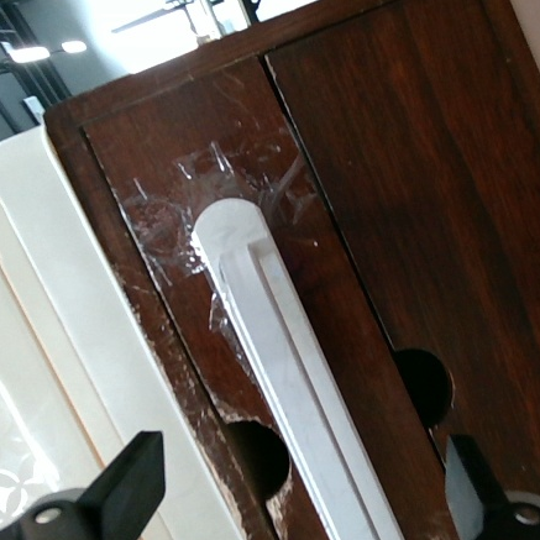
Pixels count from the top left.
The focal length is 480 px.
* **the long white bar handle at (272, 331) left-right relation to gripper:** left
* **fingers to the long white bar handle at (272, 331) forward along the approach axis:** 1.9 centimetres
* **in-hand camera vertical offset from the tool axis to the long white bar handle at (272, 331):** up 2.4 centimetres
